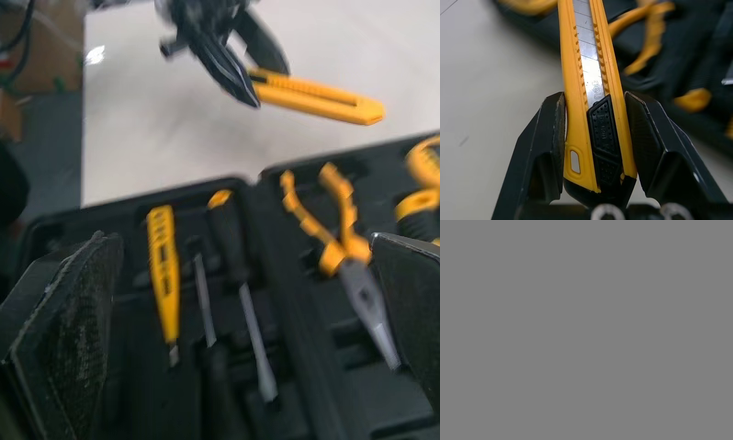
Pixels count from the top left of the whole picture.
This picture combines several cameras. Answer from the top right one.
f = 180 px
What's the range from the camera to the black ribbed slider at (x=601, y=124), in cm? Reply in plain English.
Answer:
The black ribbed slider at (x=601, y=124) has a depth from the camera of 9 cm.
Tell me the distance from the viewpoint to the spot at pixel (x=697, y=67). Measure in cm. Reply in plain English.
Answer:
The z-distance from the camera to the spot at pixel (x=697, y=67) is 15 cm.
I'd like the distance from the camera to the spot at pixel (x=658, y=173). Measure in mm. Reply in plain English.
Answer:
The range from the camera to the spot at pixel (x=658, y=173) is 63 mm.
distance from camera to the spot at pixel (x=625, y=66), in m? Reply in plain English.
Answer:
In this image, the depth of the spot at pixel (x=625, y=66) is roughly 0.16 m.
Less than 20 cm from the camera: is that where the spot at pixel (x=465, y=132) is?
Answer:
yes
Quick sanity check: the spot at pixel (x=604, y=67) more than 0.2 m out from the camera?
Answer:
no
